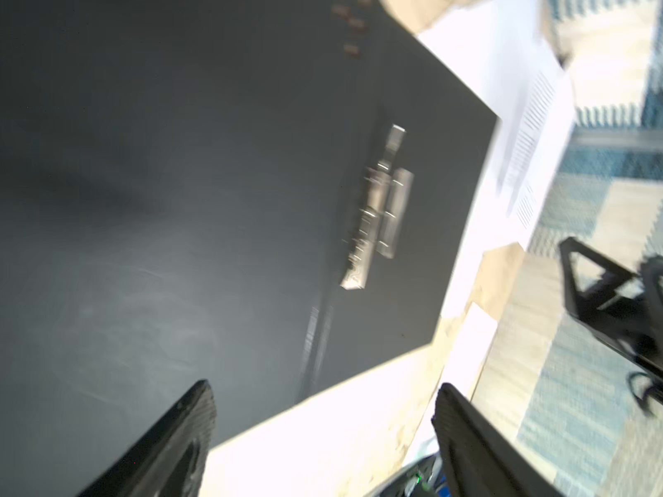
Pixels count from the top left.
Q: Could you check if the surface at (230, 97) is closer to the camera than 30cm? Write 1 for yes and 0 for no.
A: 1
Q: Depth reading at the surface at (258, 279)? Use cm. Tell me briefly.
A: The surface at (258, 279) is at a depth of 18.8cm.
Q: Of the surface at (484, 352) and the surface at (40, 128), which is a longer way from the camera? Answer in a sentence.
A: Between the surface at (484, 352) and the surface at (40, 128), the one lying at greater depth is the surface at (484, 352).
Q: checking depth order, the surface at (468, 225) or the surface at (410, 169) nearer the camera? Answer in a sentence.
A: Of the surface at (468, 225) and the surface at (410, 169), nearest the camera position is the surface at (410, 169).
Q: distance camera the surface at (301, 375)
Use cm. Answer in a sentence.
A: The camera sees the surface at (301, 375) at a depth of 24.7cm.
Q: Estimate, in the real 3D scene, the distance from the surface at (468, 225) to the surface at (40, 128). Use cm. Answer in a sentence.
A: A string stretched from the surface at (468, 225) to the surface at (40, 128) would measure 42.8cm.
